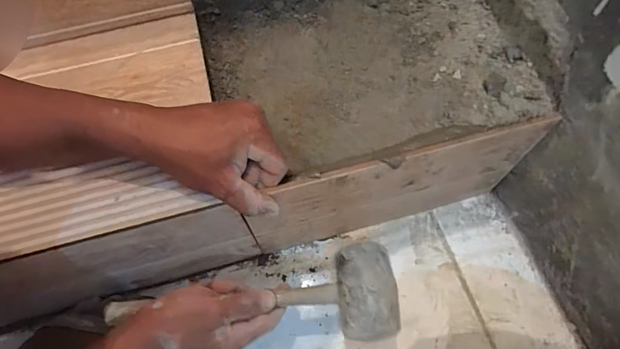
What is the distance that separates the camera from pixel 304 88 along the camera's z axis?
0.440 metres

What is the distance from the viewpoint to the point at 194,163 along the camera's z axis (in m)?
0.316

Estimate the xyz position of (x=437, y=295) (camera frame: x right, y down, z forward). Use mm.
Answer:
(160, 151, 488)

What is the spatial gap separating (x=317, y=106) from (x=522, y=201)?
286mm

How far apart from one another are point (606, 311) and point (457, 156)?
0.727ft

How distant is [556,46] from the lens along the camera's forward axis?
37.7cm

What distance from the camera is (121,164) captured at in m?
0.363

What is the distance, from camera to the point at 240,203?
0.335 metres

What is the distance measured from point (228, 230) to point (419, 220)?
266 millimetres

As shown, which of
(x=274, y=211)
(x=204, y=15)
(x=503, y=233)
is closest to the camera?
(x=274, y=211)

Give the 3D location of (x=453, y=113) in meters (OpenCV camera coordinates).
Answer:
(0.152, -0.065, 0.413)

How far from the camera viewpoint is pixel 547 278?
0.488m

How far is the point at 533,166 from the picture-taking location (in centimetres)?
45.0

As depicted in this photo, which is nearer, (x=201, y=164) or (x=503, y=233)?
(x=201, y=164)

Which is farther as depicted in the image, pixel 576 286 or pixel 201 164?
pixel 576 286

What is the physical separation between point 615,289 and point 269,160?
35.8 cm

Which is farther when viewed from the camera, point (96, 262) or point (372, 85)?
point (372, 85)

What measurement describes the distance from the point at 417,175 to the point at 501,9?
0.756 feet

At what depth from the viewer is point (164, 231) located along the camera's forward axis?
1.218 feet

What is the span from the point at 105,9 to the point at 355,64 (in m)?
0.278

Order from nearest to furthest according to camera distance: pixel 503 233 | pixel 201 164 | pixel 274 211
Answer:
pixel 201 164 < pixel 274 211 < pixel 503 233

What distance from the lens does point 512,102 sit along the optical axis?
1.339ft

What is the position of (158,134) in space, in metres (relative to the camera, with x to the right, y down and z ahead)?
(-0.120, -0.031, 0.310)
